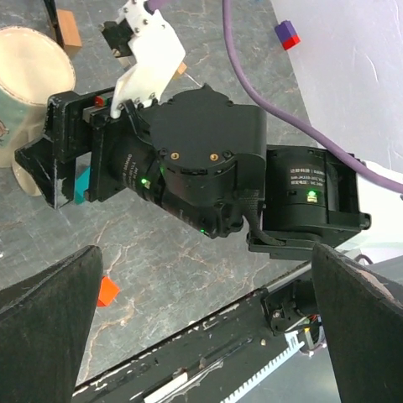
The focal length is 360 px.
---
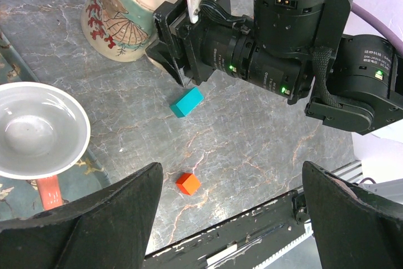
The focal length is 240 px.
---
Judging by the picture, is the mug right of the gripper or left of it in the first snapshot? Left
